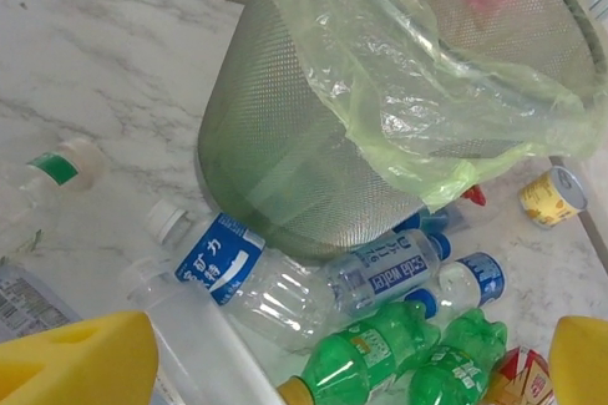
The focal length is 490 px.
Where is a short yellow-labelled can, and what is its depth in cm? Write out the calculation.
Position in the image: (552, 196)
Opposite edges: (528, 215), (578, 182)
Apparent span = √((578 - 528)² + (215 - 182)²) = 60 px
Physical span ≈ 8.8 cm
Depth = focal length × physical span / apparent span = 490 × 8.8 / 60 = 71.9 cm
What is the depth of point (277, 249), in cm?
40.3
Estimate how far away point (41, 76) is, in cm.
43.3
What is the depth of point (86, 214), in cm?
39.0
